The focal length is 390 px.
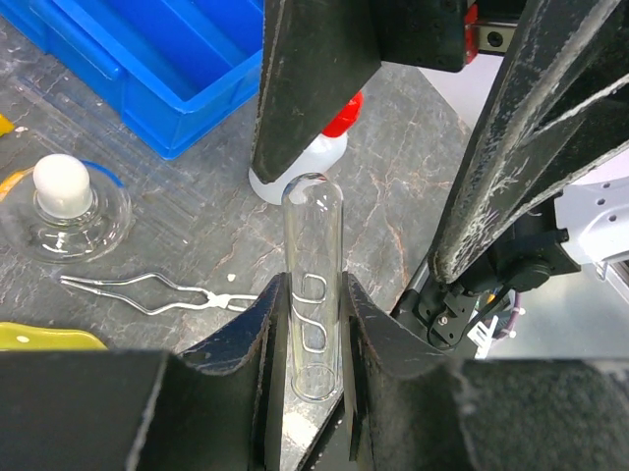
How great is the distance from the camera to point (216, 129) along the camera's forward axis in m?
0.390

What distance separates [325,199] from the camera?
12.0 cm

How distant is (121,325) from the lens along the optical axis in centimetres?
29.1

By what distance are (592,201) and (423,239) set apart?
7.33 inches

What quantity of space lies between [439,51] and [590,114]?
0.201 feet

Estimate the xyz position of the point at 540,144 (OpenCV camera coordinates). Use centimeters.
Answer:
(5.4, -2.3, 9.5)

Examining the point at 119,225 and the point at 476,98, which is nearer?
the point at 119,225

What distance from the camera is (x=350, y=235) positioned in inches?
16.83

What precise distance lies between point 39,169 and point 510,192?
23.0 cm

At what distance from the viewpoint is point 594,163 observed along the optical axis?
4.14 inches

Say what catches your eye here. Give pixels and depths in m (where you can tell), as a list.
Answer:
- flask (67, 201): 0.220 m
- thin clear tube (313, 257)

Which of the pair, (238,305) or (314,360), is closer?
(314,360)

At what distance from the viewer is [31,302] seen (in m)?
0.268

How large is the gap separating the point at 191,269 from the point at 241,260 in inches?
1.82

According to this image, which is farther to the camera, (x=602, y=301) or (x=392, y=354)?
(x=602, y=301)

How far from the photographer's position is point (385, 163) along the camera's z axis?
49.5cm

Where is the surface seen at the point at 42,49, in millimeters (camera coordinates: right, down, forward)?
(-238, -161, 327)

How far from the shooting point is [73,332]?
0.254m
